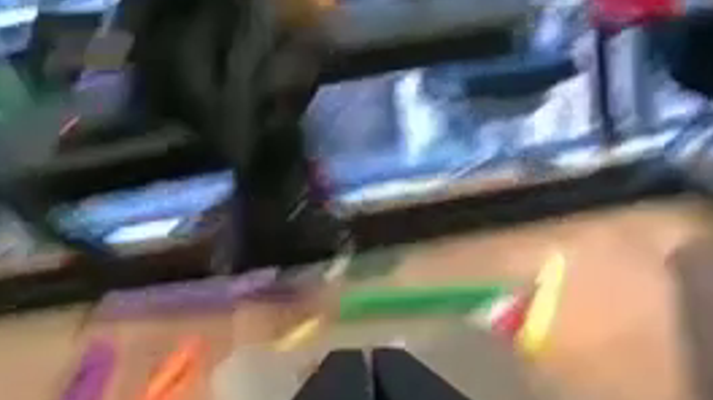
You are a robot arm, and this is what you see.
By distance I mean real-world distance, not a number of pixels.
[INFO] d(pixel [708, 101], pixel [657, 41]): 256 mm
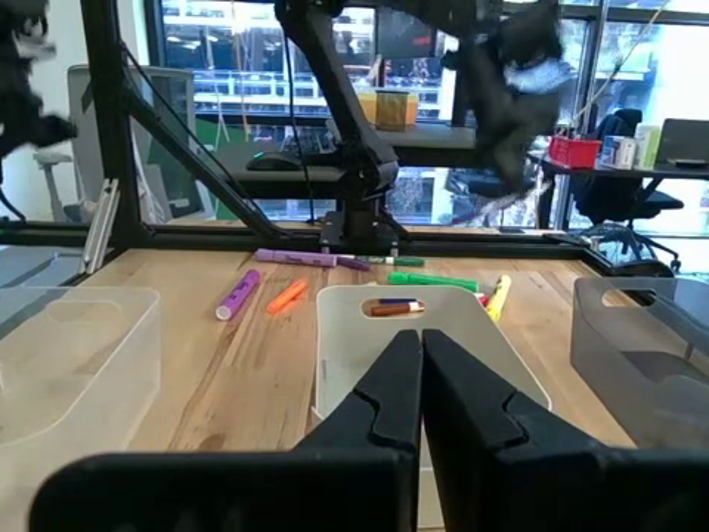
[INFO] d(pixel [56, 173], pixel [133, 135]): 1748 mm
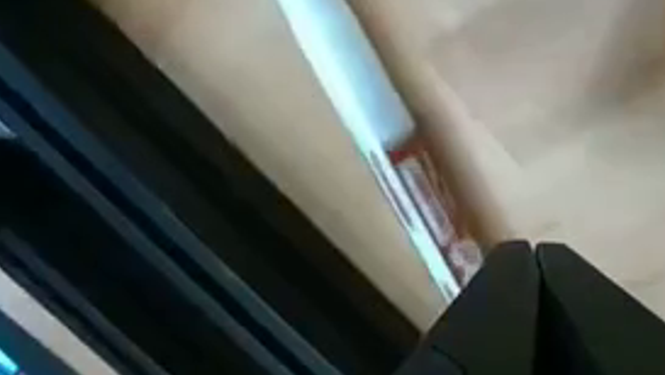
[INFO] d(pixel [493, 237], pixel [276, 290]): 42 mm
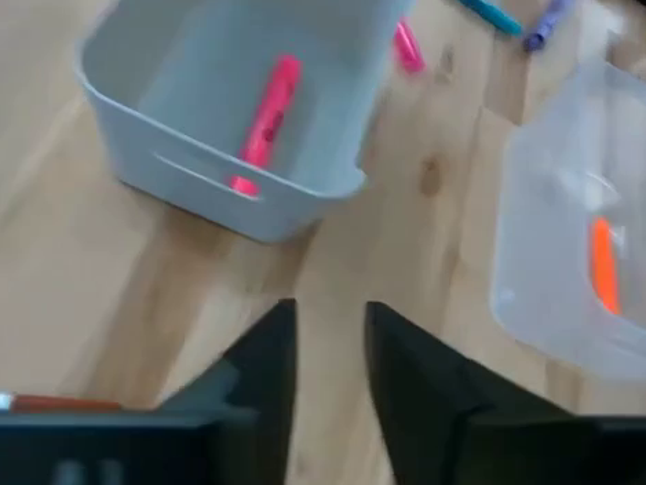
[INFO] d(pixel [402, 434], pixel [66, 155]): 243 mm
